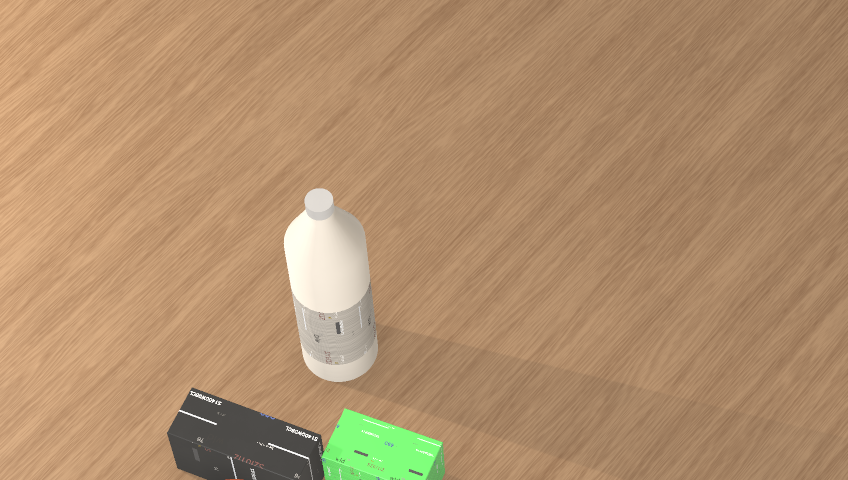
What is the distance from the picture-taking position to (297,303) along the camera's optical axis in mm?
2385

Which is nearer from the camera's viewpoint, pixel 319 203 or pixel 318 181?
pixel 319 203

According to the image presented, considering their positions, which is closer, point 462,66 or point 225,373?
point 225,373

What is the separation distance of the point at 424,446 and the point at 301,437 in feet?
0.440

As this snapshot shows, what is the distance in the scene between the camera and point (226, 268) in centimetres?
258.6

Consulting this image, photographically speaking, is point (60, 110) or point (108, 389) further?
point (60, 110)

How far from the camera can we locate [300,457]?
92.42 inches

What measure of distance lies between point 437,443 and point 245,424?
0.692 ft

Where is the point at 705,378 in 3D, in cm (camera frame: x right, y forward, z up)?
(32.2, 248.0, -15.8)

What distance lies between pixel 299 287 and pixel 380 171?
13.67 inches

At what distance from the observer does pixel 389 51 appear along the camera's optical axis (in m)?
2.752

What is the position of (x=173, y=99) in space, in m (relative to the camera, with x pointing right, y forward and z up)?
(-0.315, 2.724, 0.176)

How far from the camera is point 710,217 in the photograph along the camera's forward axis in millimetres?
2598

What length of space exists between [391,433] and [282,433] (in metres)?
0.119

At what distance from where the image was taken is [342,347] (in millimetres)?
2431

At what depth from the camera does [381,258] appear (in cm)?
258.5

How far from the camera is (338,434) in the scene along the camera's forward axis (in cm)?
237.4
